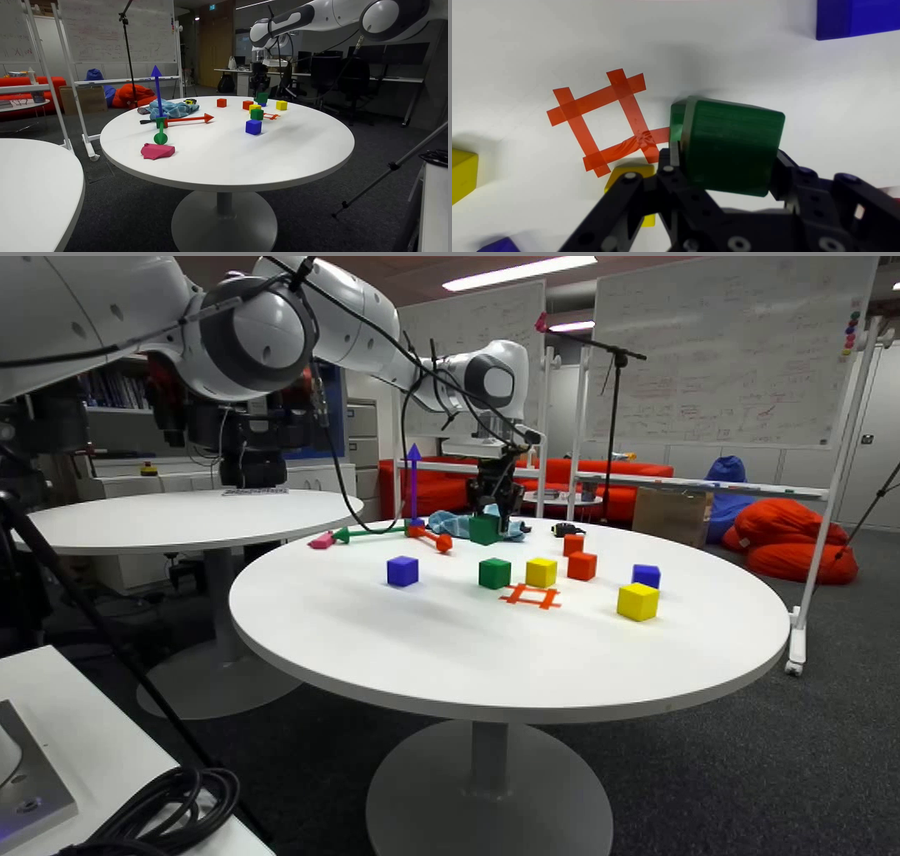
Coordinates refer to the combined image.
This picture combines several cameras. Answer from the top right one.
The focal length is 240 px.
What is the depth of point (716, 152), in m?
0.137
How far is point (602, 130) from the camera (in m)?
0.278
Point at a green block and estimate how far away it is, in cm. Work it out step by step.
Location: (732, 150)
Opposite edges: (722, 191), (736, 103)
Size in the image = sqrt((736 - 722)^2 + (191 - 103)^2) = 89 px
Real size: about 5.2 cm
Depth = focal length * real size / size in the image = 240 * 5.2 / 89 = 14.0 cm
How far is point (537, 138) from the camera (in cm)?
27.8
